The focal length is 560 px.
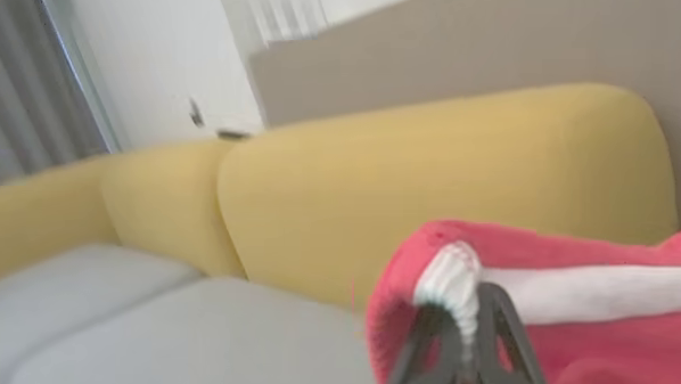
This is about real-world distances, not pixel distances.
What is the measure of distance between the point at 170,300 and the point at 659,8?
1.24 metres

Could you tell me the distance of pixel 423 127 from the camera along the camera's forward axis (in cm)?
93.5

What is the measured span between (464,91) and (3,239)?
2182 millimetres

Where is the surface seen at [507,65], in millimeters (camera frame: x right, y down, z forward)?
(314, -241, 1046)

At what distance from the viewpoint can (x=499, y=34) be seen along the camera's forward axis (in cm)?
104.3

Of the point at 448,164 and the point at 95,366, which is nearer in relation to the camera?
the point at 448,164

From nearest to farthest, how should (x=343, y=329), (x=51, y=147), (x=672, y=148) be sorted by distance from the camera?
1. (x=672, y=148)
2. (x=343, y=329)
3. (x=51, y=147)

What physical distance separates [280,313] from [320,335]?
180mm

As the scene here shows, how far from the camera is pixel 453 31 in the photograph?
1133 millimetres

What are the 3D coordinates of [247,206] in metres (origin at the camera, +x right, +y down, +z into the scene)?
(-0.220, 0.041, 1.462)

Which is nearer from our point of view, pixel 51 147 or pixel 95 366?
pixel 95 366

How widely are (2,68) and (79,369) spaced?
2558mm

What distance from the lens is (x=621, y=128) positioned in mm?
751

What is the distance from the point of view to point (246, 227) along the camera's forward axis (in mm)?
1513

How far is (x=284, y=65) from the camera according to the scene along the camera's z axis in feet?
5.56

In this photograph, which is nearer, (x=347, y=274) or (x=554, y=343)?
(x=554, y=343)

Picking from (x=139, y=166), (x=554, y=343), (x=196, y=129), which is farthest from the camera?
(x=196, y=129)

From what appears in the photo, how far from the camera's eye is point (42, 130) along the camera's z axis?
10.968 feet

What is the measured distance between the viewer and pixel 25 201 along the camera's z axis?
2574 millimetres

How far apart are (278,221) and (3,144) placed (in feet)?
8.07

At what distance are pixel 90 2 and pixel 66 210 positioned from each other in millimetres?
918

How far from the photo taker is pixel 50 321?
163.0 cm

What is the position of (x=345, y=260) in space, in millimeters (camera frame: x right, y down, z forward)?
(12, 140, 1155)
